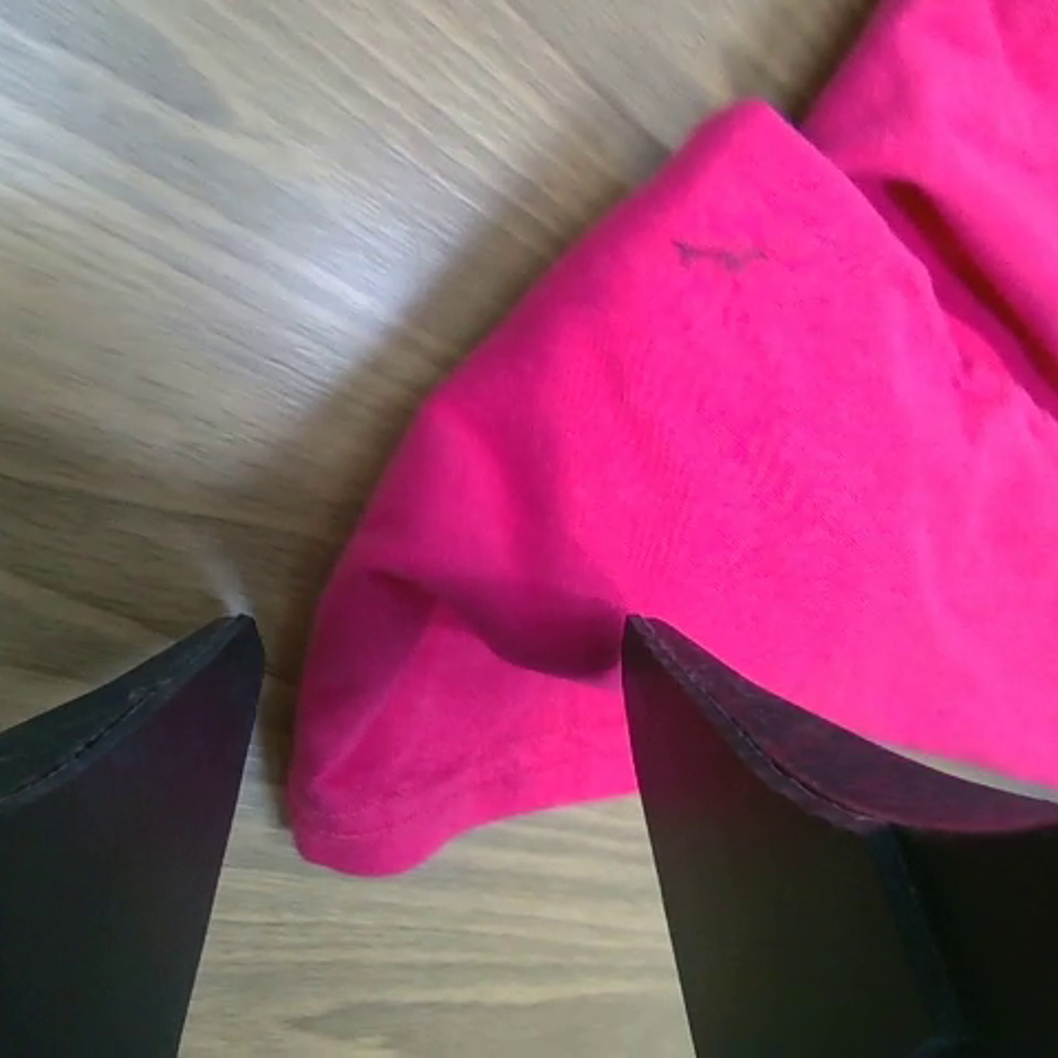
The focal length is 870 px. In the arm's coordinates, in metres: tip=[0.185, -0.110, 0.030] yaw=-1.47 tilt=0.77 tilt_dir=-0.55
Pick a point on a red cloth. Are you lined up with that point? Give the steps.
Red cloth: pixel (827, 413)
Spot straight below the gripper: (419, 621)
Offset right in the picture ≈ 0.089 m
Offset up in the picture ≈ 0.032 m
Picture right, in the arm's axes = (cos(yaw), sin(yaw)) = (cos(-1.47), sin(-1.47)) = (0.101, -0.995)
Picture up, in the arm's axes = (-sin(yaw), cos(yaw)) = (0.995, 0.101)
Move = offset right × picture right + offset up × picture up = 0.089 × (0.101, -0.995) + 0.032 × (0.995, 0.101) = (0.041, -0.085) m
New position = tip + move = (0.185, -0.110) + (0.041, -0.085) = (0.226, -0.195) m
Distance to move = √(0.041² + (-0.085)²) = 0.094 m
Lined up (within 0.02 m)? 0.094 ≥ 0.02, so no
